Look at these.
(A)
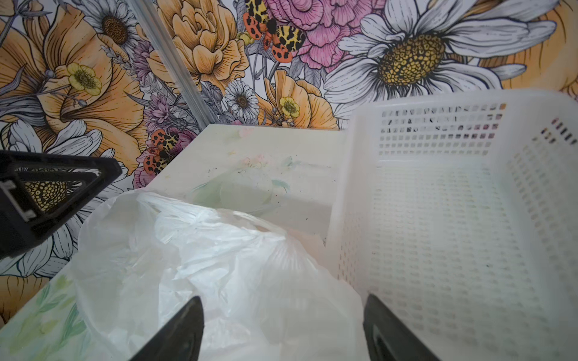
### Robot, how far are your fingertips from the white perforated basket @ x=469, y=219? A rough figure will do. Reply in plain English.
Distance from the fingertips to the white perforated basket @ x=469, y=219: 33 centimetres.

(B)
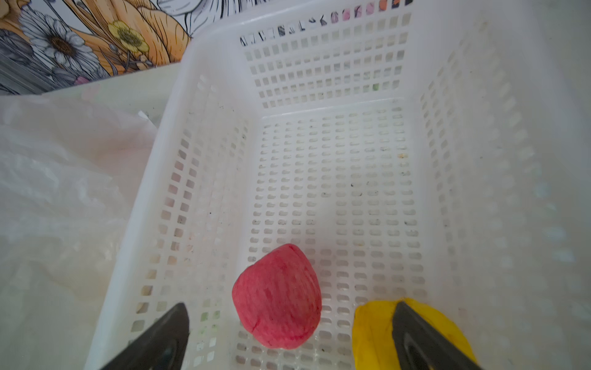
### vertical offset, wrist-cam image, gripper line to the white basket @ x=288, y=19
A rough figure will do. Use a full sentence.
On the wrist cam picture, the white basket @ x=288, y=19 is away from where the fingers aim, vertically, by 14 centimetres up.

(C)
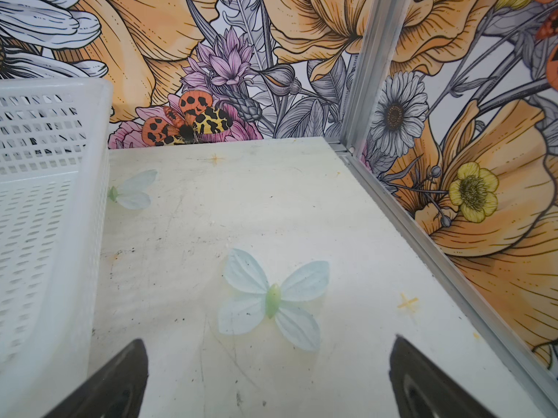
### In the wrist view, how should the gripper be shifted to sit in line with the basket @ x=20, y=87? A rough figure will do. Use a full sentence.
The planar move that aligns the end effector with the basket @ x=20, y=87 is 27 centimetres to the left and 8 centimetres up.

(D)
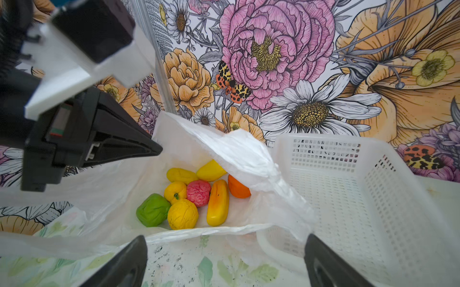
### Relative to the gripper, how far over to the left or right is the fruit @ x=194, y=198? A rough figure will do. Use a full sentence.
The off-center distance of the fruit @ x=194, y=198 from the gripper centerline is 8 centimetres to the left.

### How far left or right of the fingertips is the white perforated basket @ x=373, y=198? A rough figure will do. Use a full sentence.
The left-right offset of the white perforated basket @ x=373, y=198 with respect to the end effector is 35 centimetres to the right.

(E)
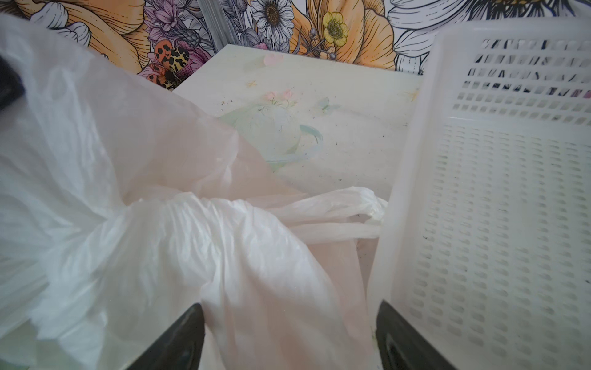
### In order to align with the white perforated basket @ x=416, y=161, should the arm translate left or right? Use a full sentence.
To grasp the white perforated basket @ x=416, y=161, the jaws have to slide right.

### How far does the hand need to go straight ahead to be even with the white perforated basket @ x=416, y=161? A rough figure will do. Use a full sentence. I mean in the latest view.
Only counting the approach direction, the white perforated basket @ x=416, y=161 is forward of the fingertip plane by 10 centimetres.

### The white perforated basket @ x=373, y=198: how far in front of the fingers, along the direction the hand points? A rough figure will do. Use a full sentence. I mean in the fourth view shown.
Along where the gripper points, the separation between its tips and the white perforated basket @ x=373, y=198 is 22 centimetres.

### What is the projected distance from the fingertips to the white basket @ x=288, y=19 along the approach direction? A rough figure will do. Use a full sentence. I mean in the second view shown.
Moving straight along its axis, the tool tip reaches the level of the white basket @ x=288, y=19 after 18 centimetres.

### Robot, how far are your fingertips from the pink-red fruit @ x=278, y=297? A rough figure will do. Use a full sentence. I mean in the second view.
The pink-red fruit @ x=278, y=297 is located 5 centimetres from the end effector's fingertips.

